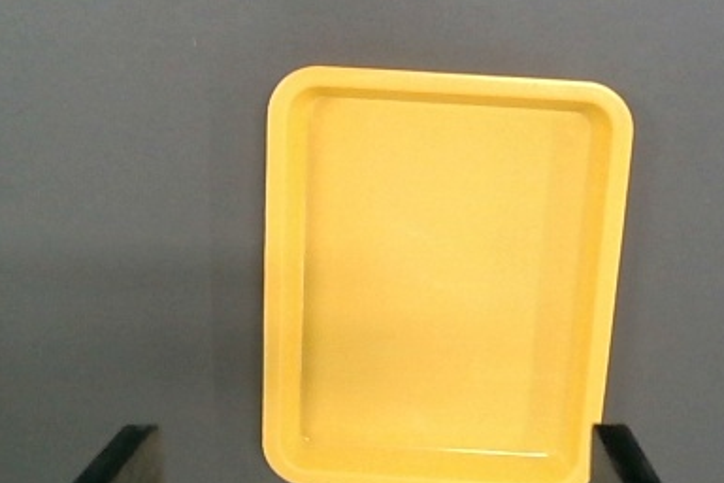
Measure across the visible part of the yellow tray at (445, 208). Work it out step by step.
True span: about 26.1 cm
Edge pixels: (267, 274), (613, 294)
Span in the image = sqrt((613 - 267)^2 + (294 - 274)^2) = 347 px
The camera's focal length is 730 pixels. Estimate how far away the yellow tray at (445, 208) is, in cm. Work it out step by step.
Depth = focal length * true span / span in the image = 730 * 26.1 / 347 = 54.9 cm
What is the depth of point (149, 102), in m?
0.560
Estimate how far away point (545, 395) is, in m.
0.591
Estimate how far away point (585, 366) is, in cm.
56.5
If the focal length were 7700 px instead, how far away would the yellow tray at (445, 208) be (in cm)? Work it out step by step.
Depth = focal length * true span / span in the image = 7700 * 26.1 / 347 = 579.2 cm
